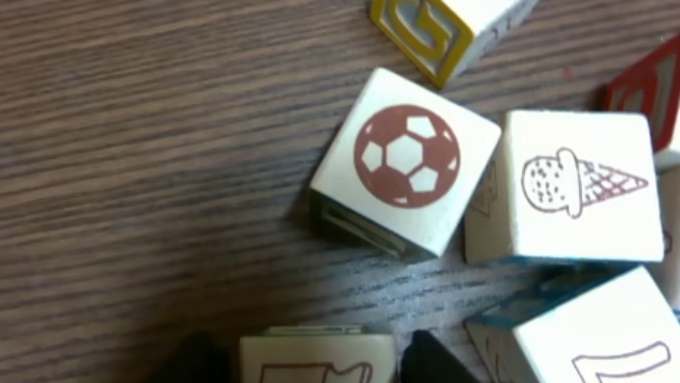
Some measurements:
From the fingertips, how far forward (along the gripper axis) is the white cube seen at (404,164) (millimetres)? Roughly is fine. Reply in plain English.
17mm more.
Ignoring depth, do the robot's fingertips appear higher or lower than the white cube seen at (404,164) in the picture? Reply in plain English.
In the picture, the robot's fingertips appear lower than the white cube seen at (404,164).
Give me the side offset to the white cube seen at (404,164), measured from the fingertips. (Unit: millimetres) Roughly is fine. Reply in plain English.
Should be 22mm right.
